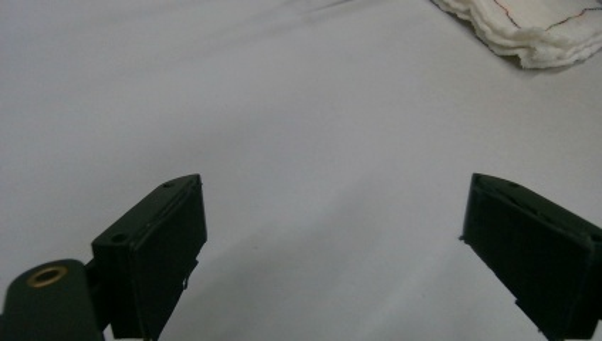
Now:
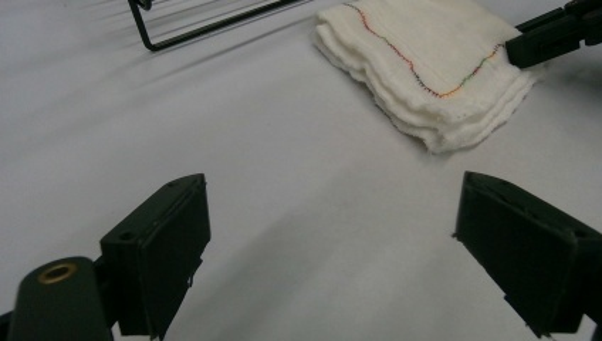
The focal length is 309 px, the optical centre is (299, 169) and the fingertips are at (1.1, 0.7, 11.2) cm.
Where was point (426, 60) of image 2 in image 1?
[519, 9]
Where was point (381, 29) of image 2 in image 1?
out of view
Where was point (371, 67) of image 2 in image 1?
[475, 7]
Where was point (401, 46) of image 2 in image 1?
out of view
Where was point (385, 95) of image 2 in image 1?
[485, 27]
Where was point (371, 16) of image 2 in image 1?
out of view
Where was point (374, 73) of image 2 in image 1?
[477, 11]
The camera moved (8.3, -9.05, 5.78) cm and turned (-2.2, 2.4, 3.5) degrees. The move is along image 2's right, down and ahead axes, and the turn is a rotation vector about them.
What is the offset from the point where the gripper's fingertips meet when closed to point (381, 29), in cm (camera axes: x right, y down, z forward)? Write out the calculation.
Same point in image 1: out of view, so can't triangulate
Depth by eye ≈ 22.6 cm
Right of the camera ≈ 6.0 cm
Down from the camera ≈ -10.4 cm
Offset = (right, down, depth) − fingertips = (6.0, -10.4, 22.6) − (1.1, 0.7, 11.2) = (4.9, -11.1, 11.4) cm
Between the fingers? no
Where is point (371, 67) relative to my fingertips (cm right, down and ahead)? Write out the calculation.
Same point in image 1: (475, 7)
Lens distortion: small
Corrected for the turn = (475, 7) rotated by (2.2, -2.4, -3.5) degrees = (451, -15)
Parallax in y = -15 − 67 = -82 px
Pixels from centre = -15 − 169 = -184 px
Depth = (focal length × move down − pixels from centre × move ahead) / parallax = (309 × (-9.05) − (-184) × 5.78) / (-82) = (-2796.45 − (-1063.52)) / (-82) = -1732.93 / (-82) = 21.1 cm
Right of the camera = (x − centre x) × depth / focal length = (371 − 299) × 21.1 / 309 = 4.9 cm
Down from the camera = (y − centre y) × depth / focal length = (67 − 169) × 21.1 / 309 = -7.0 cm
Offset = (right, down, depth) − fingertips = (4.9, -7.0, 21.1) − (1.1, 0.7, 11.2) = (3.8, -7.7, 9.9) cm
Between the fingers? no
